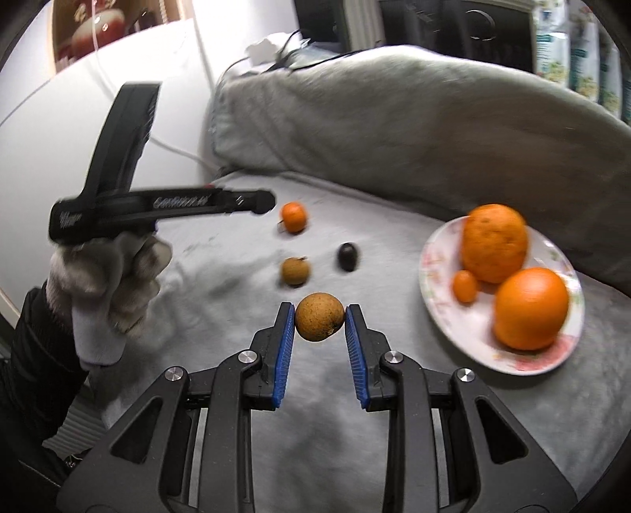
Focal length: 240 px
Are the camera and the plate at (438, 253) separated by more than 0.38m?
no
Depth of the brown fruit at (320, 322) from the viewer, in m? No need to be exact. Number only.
0.11
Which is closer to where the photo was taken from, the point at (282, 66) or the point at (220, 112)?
point at (282, 66)
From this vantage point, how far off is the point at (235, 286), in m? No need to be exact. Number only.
0.25
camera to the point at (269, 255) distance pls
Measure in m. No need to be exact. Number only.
0.28
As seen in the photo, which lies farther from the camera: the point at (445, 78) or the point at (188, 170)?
point at (188, 170)
